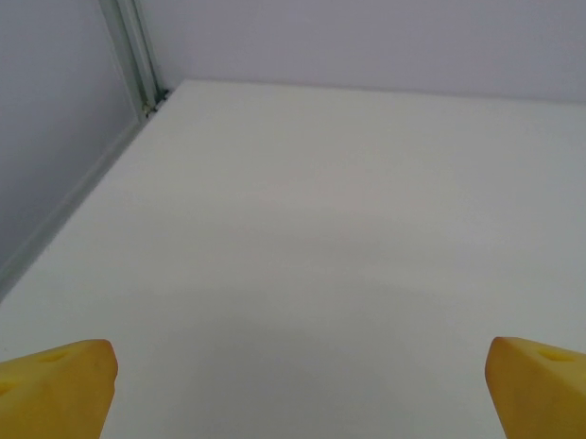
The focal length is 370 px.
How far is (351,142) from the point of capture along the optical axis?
14.49 inches

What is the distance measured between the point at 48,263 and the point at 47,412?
228 mm

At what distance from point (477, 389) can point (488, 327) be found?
0.043m

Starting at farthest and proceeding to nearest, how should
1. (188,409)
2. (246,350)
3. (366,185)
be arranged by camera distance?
(366,185) → (246,350) → (188,409)

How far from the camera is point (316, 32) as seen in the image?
0.408 meters

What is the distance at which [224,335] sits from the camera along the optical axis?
0.224 metres

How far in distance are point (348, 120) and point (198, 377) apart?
11.56 inches

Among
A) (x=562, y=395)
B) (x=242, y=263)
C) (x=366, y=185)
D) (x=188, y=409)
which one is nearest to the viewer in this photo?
(x=562, y=395)

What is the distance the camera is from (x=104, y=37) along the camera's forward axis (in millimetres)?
393

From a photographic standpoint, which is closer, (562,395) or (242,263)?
(562,395)

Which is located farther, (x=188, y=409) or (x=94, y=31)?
(x=94, y=31)

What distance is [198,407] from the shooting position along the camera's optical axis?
196 millimetres

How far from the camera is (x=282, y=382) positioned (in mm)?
206

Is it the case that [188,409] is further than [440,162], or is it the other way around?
[440,162]

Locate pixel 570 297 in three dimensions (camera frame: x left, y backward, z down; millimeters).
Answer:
(-185, -248, 52)

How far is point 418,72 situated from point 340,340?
1.095 ft

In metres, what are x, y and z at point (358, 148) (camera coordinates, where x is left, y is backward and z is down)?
(-0.064, -0.360, -0.068)

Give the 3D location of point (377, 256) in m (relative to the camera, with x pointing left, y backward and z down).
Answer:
(-0.061, -0.270, 0.027)

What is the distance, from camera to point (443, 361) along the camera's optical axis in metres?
0.216

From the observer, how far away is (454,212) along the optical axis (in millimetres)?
302

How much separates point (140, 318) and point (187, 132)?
0.211 metres

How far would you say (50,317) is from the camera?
0.753ft

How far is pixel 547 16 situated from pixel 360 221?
291mm
